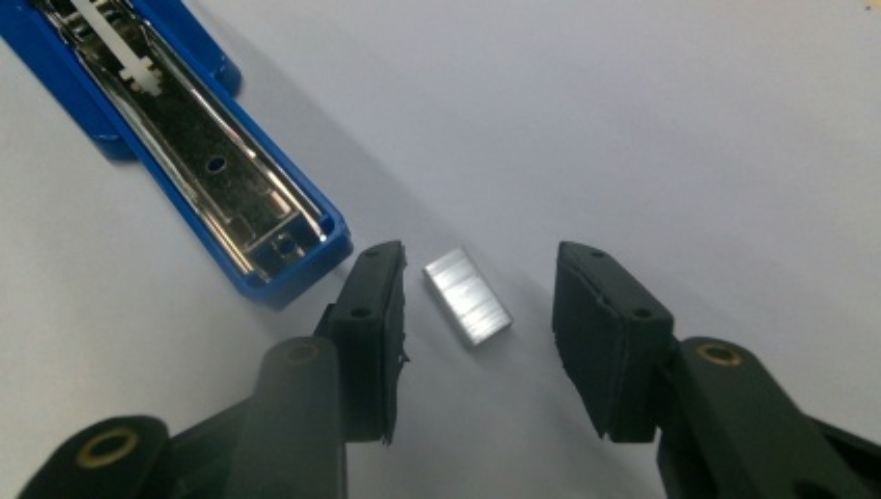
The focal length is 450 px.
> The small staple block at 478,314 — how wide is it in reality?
~0.5 inches
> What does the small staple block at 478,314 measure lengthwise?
~0.9 inches
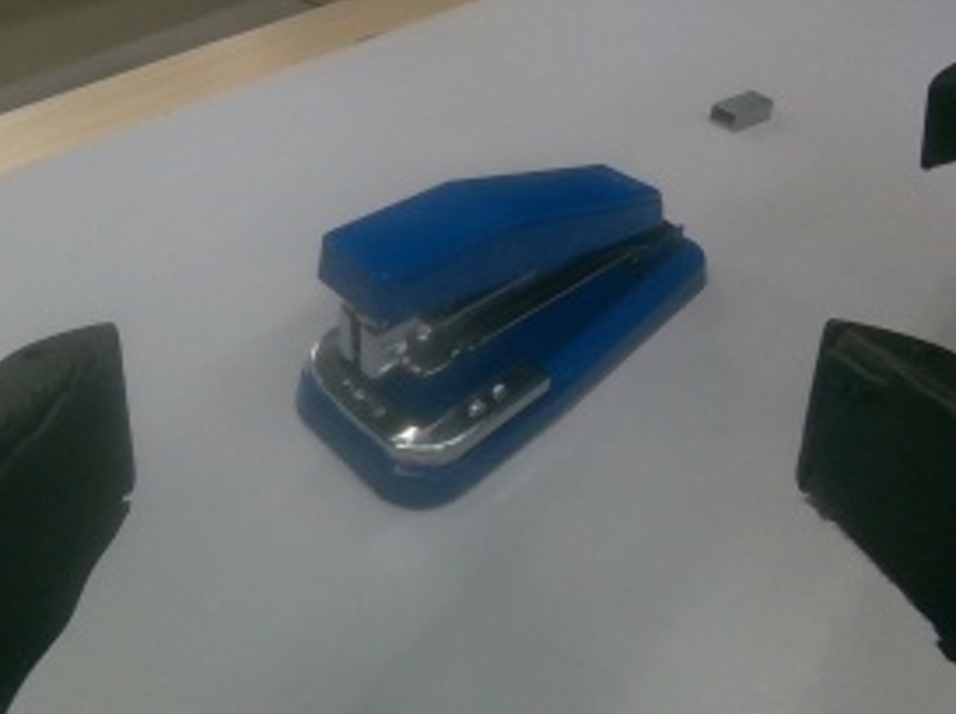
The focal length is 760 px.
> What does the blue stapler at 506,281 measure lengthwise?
~4.5 inches
